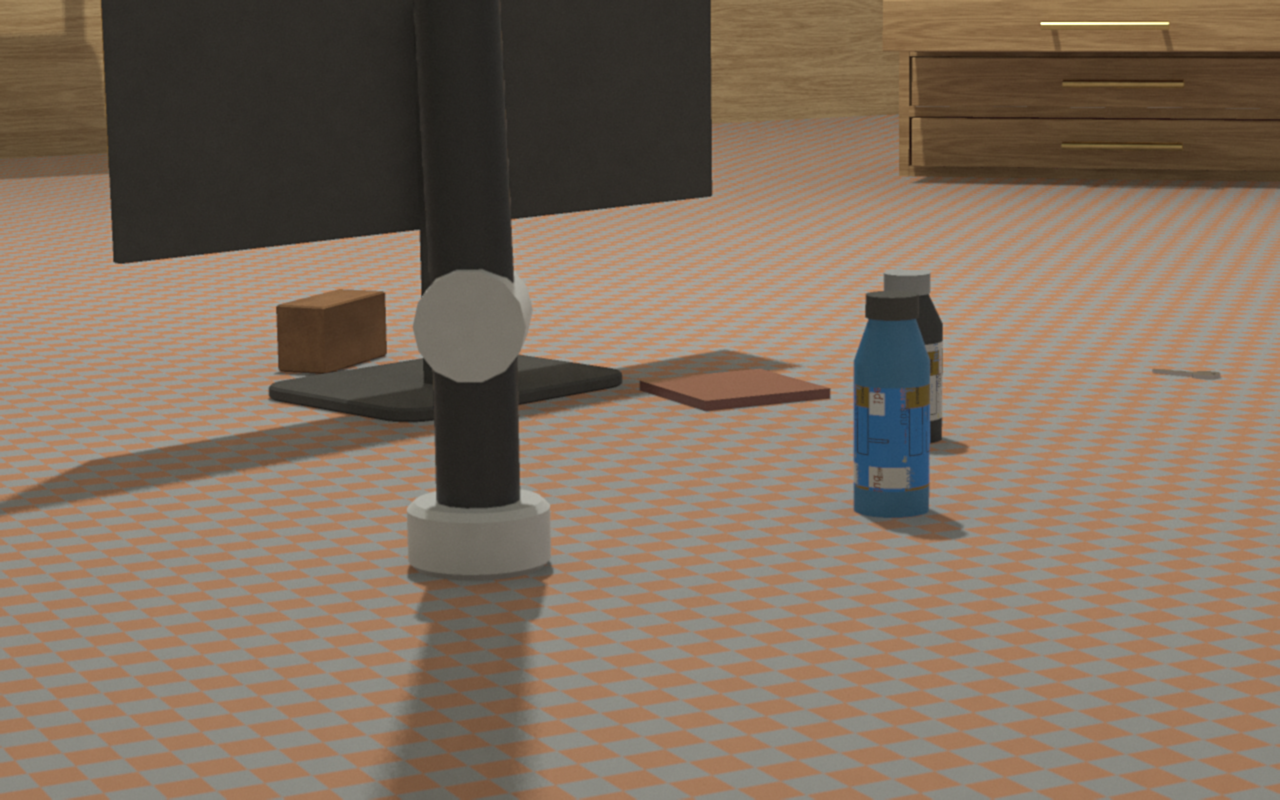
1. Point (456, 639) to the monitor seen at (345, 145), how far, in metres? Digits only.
0.66
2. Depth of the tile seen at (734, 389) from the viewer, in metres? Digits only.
1.87
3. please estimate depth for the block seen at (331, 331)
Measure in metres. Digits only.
2.01
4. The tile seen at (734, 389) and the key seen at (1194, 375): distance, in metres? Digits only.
0.34
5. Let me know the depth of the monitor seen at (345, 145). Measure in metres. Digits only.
1.83
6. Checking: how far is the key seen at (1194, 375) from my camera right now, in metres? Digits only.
1.94
